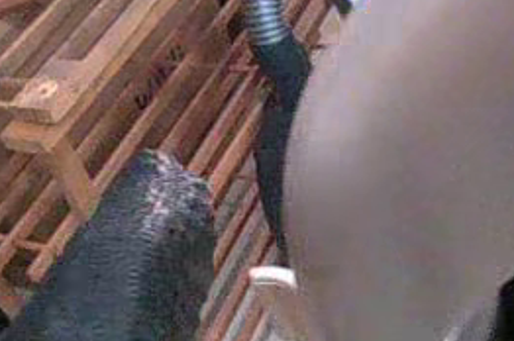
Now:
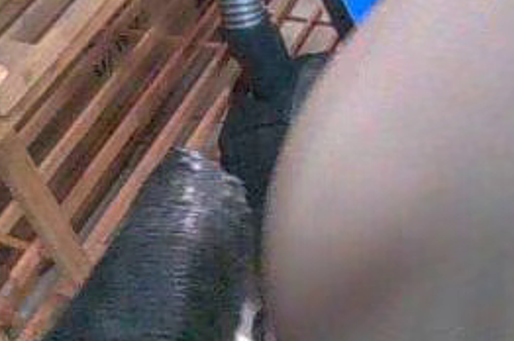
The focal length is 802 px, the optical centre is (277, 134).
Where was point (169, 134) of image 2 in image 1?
[206, 151]
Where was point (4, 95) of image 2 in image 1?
[56, 104]
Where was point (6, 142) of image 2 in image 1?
[60, 147]
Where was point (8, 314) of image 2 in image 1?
hidden
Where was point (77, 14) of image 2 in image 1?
[117, 33]
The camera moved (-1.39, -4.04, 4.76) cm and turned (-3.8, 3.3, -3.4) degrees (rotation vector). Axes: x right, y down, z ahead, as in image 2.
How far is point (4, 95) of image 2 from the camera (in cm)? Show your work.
Match in image 1: (56, 104)
Lens distortion: small
Corrected for the turn = (56, 104) rotated by (3.8, -3.3, 3.4) degrees = (8, 35)
Disparity in y = 35 - 95 = -60 px
Pixels from centre = 35 - 134 = -99 px
Depth = (focal length · move down - pixels from centre · move ahead) / disparity = (802 · (-4.04) - (-99) · 4.76) / (-60) = (-3240.08 - (-471.24)) / (-60) = -2768.84 / (-60) = 46.1 cm
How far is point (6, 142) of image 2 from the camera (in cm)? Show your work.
Match in image 1: (60, 147)
Lens distortion: small
Corrected for the turn = (60, 147) rotated by (3.8, -3.3, 3.4) degrees = (10, 79)
Disparity in y = 79 - 142 = -63 px
Pixels from centre = 79 - 134 = -55 px
Depth = (focal length · move down - pixels from centre · move ahead) / disparity = (802 · (-4.04) - (-55) · 4.76) / (-63) = (-3240.08 - (-261.8)) / (-63) = -2978.28 / (-63) = 47.3 cm
